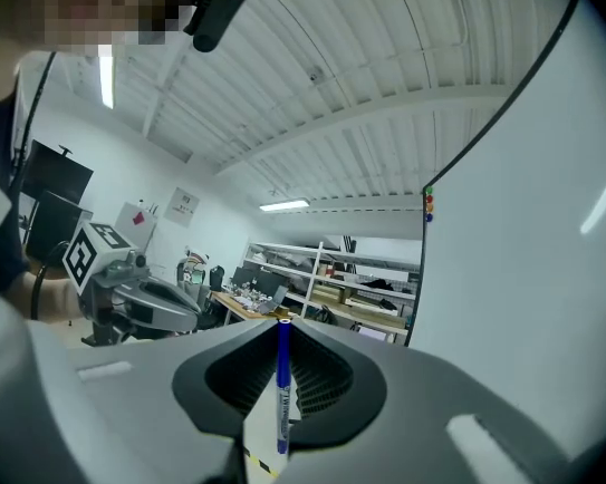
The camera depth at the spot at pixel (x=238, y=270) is 11 ft.
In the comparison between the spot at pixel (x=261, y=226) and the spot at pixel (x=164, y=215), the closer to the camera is the spot at pixel (x=164, y=215).
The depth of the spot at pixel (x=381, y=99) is 4 ft.
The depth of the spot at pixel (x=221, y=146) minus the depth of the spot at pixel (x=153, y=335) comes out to 7 ft.
